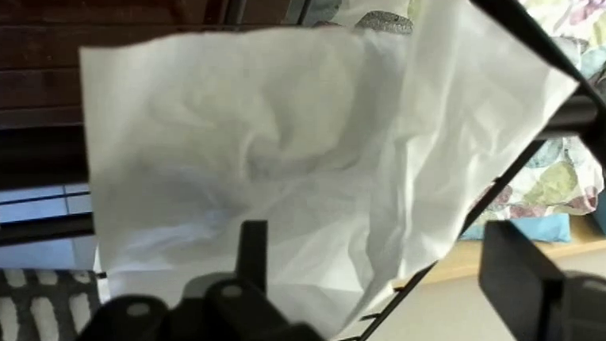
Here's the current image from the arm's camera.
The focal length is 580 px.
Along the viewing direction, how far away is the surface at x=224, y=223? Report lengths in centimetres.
About 15.6 cm.

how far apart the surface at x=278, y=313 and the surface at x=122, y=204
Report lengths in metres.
That's roughly 0.051 m.

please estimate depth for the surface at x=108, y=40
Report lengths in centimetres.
Roughly 47.8 cm from the viewpoint.

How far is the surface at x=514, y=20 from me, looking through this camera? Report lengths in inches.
The surface at x=514, y=20 sits about 9.1 in away.

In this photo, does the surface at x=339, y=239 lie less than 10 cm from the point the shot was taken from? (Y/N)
N

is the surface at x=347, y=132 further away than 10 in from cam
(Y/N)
N

